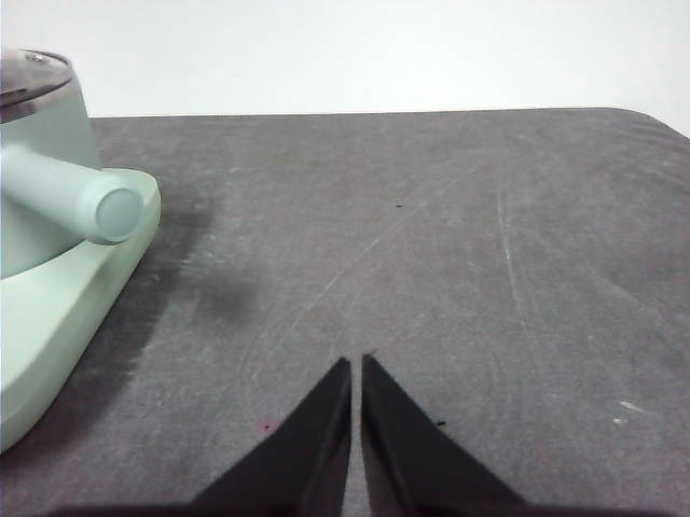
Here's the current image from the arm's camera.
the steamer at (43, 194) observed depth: 23 cm
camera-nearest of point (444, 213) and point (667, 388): Point (667, 388)
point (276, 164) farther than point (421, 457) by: 46 cm
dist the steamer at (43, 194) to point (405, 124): 50 cm
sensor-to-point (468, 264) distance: 37 cm
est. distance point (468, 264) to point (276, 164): 26 cm
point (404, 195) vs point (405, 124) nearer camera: Point (404, 195)
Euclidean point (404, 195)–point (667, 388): 27 cm
